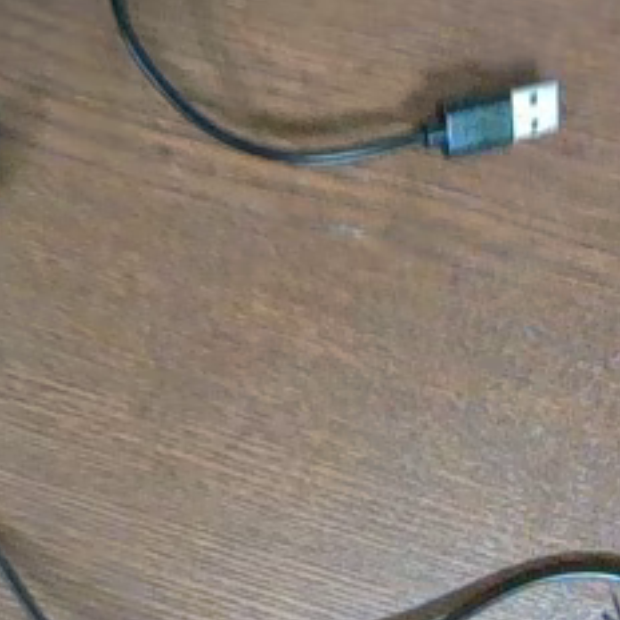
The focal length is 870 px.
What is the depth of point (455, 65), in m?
0.224
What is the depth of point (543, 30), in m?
0.222
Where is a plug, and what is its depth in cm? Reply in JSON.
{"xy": [495, 121], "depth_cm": 21.4}
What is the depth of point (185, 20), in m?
0.229
